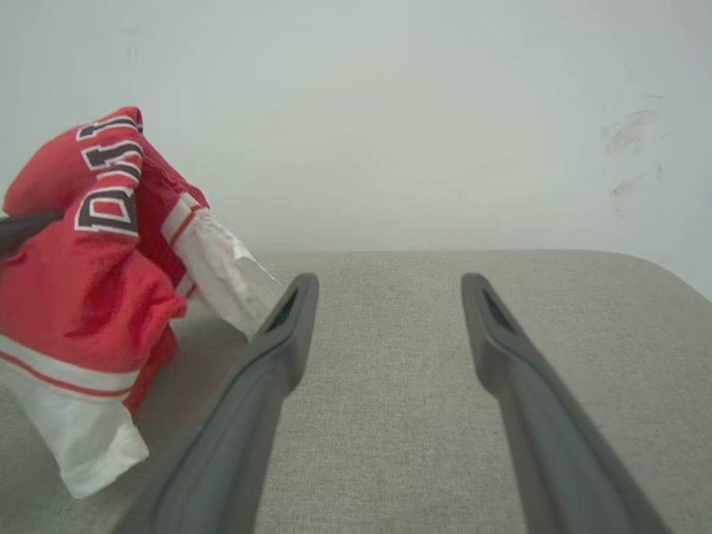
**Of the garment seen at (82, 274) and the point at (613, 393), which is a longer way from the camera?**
The point at (613, 393).

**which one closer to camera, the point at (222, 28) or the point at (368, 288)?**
The point at (368, 288).

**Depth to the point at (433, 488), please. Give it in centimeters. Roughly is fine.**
Approx. 21 cm.

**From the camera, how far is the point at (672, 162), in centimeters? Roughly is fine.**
Approx. 53 cm.

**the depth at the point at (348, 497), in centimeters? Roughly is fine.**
Approx. 21 cm.

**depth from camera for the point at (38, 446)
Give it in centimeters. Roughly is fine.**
Approx. 25 cm.

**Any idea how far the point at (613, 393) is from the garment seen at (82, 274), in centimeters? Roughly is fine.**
Approx. 34 cm.

